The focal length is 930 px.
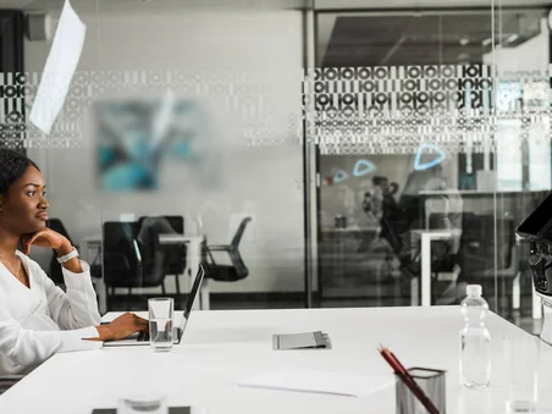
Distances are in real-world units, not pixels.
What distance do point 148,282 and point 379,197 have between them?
59.7 inches

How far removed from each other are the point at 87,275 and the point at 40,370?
0.90m

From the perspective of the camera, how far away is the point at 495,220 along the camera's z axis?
5.76m

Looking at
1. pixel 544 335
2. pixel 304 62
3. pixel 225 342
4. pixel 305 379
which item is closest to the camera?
pixel 305 379

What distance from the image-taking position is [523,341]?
1.96m

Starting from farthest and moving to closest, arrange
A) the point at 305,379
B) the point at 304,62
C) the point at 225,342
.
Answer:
the point at 304,62 > the point at 225,342 > the point at 305,379

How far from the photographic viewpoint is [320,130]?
5613mm

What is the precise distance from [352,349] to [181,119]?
327 cm

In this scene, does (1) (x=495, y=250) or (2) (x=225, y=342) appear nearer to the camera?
(2) (x=225, y=342)

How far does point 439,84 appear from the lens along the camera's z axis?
5.65 m

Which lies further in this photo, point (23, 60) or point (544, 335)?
point (23, 60)

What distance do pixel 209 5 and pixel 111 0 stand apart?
591 mm

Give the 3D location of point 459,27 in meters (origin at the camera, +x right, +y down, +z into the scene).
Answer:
(1.13, -1.10, 5.66)

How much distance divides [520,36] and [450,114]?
665 millimetres

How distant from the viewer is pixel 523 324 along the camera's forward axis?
5831mm

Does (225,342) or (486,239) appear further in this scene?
(486,239)

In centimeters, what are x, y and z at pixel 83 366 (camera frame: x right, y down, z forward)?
(-50, 41, 240)

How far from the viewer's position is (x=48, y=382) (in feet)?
7.25

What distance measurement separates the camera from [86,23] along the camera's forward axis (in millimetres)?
5625

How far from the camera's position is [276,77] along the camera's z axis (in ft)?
18.4

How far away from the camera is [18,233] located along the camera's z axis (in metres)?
3.00

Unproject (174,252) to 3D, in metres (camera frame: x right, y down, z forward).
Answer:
(-0.63, 0.28, 5.72)

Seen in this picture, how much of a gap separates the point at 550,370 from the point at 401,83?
3595 mm
